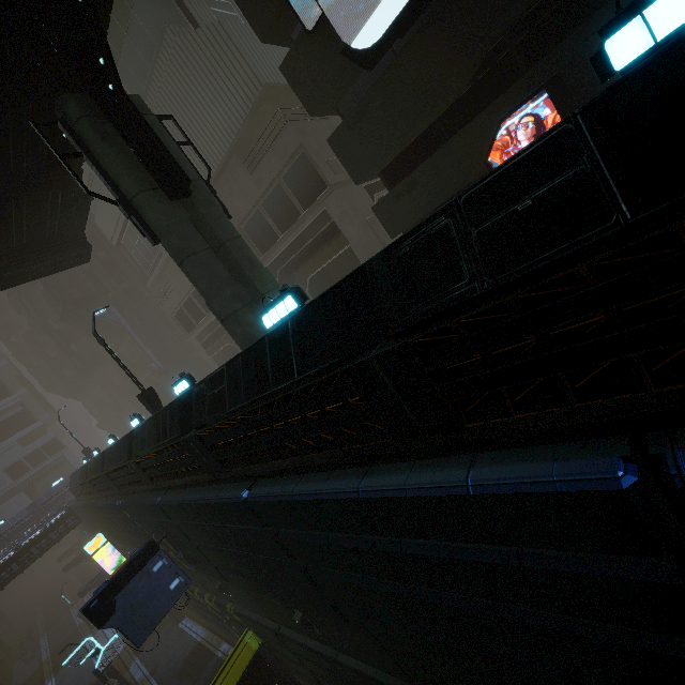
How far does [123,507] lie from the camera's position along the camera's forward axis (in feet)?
47.2

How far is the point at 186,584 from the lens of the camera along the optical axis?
40.2 ft

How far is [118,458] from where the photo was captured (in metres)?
13.5

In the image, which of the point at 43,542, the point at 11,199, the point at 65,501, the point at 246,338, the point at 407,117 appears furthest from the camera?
the point at 65,501

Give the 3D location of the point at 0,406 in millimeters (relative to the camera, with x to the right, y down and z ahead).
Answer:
(-57597, 10726, 57688)

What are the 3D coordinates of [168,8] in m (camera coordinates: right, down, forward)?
(-10.29, -19.79, 20.27)

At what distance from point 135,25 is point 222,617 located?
1302 inches

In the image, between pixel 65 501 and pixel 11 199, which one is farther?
pixel 65 501

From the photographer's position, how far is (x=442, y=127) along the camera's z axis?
1217 centimetres

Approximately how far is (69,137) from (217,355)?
1085 inches

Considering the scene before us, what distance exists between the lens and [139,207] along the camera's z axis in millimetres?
8328

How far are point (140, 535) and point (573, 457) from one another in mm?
19335

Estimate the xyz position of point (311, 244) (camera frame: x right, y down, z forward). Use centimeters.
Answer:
(-191, -614, 2147)

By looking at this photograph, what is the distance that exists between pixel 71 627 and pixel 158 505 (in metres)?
47.3

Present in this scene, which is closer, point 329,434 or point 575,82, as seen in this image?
point 329,434

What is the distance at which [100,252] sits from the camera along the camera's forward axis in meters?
39.2

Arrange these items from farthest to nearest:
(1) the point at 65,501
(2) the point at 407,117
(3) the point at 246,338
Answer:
(1) the point at 65,501, (2) the point at 407,117, (3) the point at 246,338

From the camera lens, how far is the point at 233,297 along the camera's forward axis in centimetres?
897

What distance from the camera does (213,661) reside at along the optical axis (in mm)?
20766

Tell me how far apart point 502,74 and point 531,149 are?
11199 mm

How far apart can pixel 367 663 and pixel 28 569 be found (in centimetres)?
10662

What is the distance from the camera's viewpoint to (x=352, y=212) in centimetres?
1925

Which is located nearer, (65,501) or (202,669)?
(202,669)
